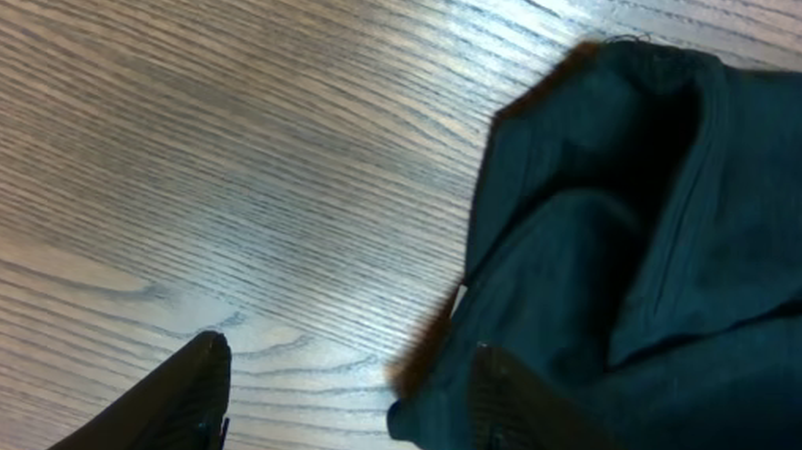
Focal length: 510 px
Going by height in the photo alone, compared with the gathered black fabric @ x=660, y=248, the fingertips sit lower.
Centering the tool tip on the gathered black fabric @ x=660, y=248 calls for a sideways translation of 0.115 meters to the right.
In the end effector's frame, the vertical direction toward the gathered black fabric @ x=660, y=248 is down.
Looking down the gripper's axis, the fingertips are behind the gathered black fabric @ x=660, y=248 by 0.087 meters.
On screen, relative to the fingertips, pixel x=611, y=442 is lower.
